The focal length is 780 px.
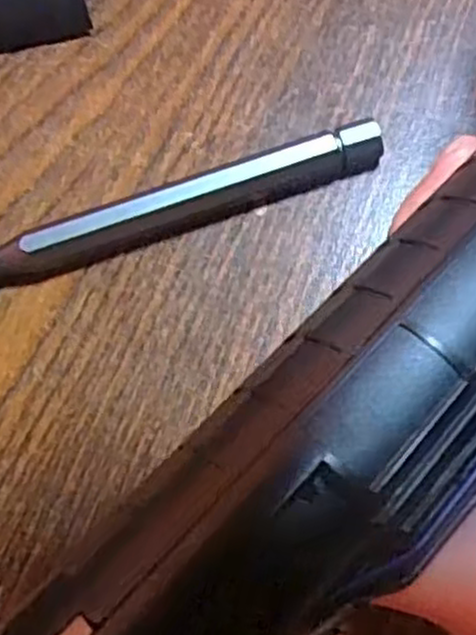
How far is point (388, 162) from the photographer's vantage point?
0.195 meters

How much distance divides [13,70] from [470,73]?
124mm

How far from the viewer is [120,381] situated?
18.6 cm

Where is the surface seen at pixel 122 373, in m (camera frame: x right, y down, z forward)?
(-0.027, 0.013, 0.187)

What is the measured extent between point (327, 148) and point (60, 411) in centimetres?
8.9

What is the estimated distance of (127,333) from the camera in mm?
189

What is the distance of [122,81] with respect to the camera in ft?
0.684

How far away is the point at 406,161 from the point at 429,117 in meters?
0.014

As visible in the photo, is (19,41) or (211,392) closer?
(211,392)

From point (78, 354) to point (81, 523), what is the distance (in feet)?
0.126

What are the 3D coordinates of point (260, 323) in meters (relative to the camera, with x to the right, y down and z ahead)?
(0.005, 0.001, 0.187)

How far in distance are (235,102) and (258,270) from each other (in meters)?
0.048

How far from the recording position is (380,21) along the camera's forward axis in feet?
0.680

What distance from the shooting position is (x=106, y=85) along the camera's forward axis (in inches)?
8.21

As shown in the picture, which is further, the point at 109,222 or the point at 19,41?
the point at 19,41

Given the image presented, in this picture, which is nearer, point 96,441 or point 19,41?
point 96,441

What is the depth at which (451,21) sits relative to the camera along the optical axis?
8.04 inches

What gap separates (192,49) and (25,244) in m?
0.071

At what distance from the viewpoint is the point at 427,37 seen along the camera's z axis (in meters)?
0.204

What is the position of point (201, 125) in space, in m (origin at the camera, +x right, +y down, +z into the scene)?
(-0.010, -0.051, 0.203)

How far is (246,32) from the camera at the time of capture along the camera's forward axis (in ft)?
0.688
